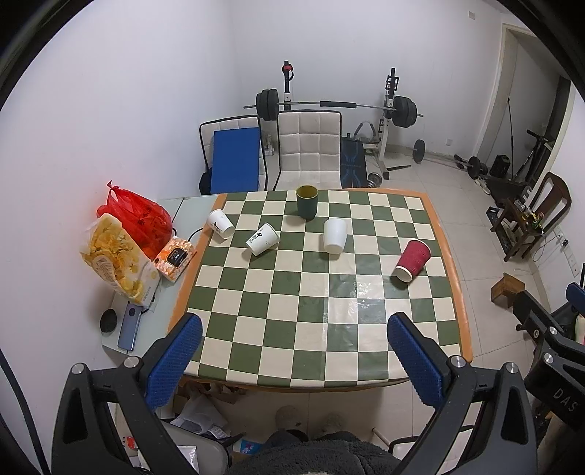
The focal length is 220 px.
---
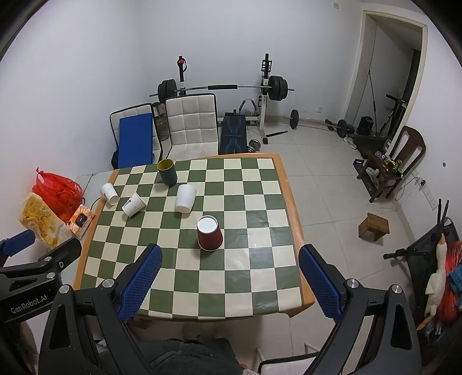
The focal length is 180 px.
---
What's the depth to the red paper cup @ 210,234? 20.3 inches
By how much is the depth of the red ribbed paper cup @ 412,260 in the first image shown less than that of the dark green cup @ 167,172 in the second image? 6.3 inches
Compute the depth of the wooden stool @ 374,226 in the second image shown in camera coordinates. 45.6 inches
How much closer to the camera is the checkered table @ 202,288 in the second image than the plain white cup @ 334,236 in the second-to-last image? 6.0 inches
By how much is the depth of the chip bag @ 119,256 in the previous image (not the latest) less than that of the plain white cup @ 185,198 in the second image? 8.0 inches
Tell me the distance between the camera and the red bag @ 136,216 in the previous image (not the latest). 24.0 inches
